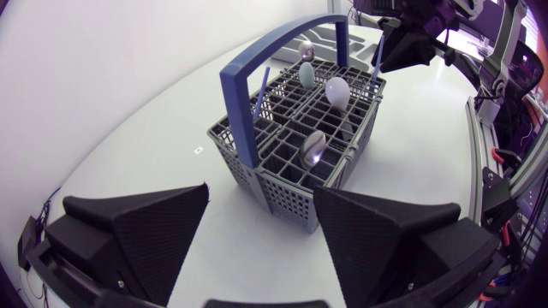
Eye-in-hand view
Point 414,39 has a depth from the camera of 7.0 inches.
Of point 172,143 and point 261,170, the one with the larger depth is point 172,143.
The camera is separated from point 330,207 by 3.1 inches.
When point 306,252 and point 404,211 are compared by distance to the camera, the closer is point 404,211.
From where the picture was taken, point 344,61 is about 10.3 inches away.
